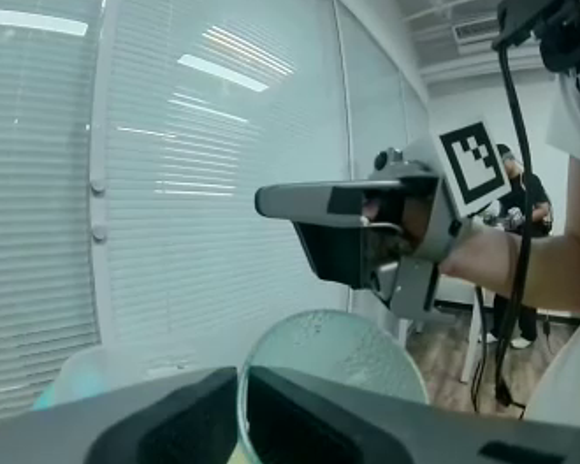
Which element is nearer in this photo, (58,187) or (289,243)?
(58,187)

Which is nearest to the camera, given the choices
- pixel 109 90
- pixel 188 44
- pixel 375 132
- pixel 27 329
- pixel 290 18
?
pixel 27 329

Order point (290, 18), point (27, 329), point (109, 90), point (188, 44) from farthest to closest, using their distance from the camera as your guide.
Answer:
1. point (290, 18)
2. point (188, 44)
3. point (109, 90)
4. point (27, 329)

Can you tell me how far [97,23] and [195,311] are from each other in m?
0.740

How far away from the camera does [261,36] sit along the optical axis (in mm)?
791

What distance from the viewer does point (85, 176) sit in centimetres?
42.2

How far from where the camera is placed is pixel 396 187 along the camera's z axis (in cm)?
17.5

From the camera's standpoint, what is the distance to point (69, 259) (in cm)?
40.5

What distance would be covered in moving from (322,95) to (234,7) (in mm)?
499

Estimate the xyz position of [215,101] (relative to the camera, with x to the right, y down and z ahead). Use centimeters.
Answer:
(-19.4, -36.3, 66.6)

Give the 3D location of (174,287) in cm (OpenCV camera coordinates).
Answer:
(-27.7, 13.6, 59.4)

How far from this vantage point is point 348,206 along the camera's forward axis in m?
0.171

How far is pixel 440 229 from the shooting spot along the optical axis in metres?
0.177

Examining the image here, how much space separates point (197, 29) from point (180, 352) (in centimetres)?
79.2

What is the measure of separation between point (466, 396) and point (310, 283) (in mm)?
1434

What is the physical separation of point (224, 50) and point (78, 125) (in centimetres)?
48.4

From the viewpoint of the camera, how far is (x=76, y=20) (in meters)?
0.359

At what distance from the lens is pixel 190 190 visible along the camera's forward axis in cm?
62.2

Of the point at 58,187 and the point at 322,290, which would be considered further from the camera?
the point at 322,290

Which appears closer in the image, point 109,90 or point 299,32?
point 109,90

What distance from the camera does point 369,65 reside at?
4.828 ft

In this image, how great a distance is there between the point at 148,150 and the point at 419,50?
3316mm

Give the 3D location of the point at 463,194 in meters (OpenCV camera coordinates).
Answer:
(0.120, -0.026, 0.174)
